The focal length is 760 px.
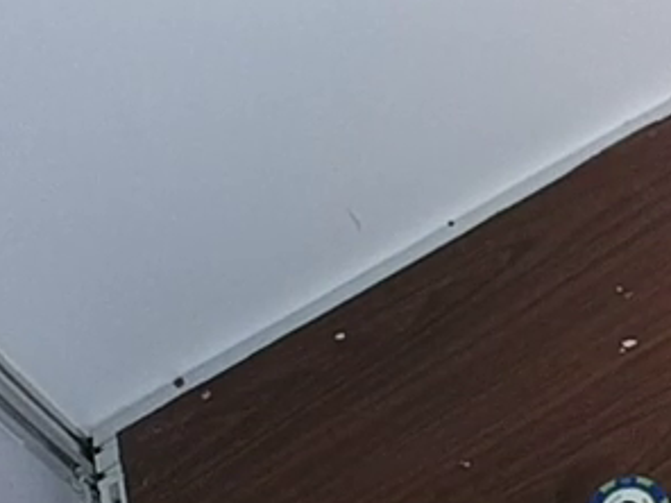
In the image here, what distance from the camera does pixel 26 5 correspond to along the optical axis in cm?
45.3

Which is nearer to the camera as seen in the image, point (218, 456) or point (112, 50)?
point (112, 50)

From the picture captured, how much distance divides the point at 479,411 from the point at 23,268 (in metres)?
0.35

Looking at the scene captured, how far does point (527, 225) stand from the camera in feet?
1.87

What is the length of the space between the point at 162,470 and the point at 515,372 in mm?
270

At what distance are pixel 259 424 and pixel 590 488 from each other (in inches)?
9.53

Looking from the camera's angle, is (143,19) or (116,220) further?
(116,220)

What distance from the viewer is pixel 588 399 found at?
0.44m

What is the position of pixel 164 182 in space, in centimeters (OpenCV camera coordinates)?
(-12.5, -4.9, 54.5)

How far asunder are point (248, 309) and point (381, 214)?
134 mm

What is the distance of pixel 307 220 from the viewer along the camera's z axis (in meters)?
0.59

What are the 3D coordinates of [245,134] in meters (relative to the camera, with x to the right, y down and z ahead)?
(-0.065, -0.083, 0.543)

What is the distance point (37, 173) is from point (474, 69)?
33.1 cm

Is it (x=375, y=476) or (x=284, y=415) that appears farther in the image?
(x=284, y=415)

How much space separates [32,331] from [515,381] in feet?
1.22

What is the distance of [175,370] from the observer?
2.077ft

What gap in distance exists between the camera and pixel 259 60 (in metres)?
0.52

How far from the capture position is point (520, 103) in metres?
0.59

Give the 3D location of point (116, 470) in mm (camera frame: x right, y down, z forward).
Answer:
(-181, 175, 589)

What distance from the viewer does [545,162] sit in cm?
62.0

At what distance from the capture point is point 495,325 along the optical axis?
1.679 feet

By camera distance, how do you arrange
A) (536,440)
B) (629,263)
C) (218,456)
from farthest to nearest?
(218,456), (629,263), (536,440)

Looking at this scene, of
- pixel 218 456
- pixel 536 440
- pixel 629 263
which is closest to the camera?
pixel 536 440
